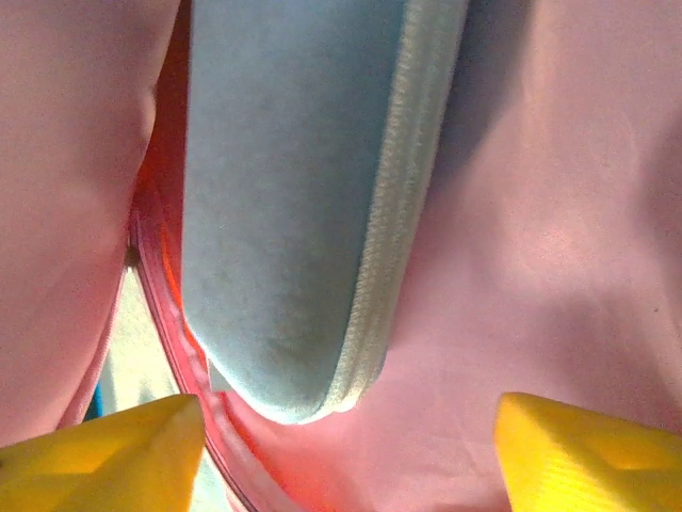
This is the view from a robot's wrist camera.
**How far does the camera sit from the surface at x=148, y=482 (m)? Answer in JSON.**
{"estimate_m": 0.070}

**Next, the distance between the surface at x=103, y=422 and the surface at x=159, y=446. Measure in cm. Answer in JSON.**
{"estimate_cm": 1.2}

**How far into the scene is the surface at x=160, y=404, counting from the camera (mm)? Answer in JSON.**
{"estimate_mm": 84}

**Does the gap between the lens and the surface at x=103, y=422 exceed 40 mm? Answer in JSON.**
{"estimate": true}

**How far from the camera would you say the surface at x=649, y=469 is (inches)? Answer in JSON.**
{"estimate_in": 2.4}

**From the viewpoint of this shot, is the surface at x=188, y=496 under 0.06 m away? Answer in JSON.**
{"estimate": false}

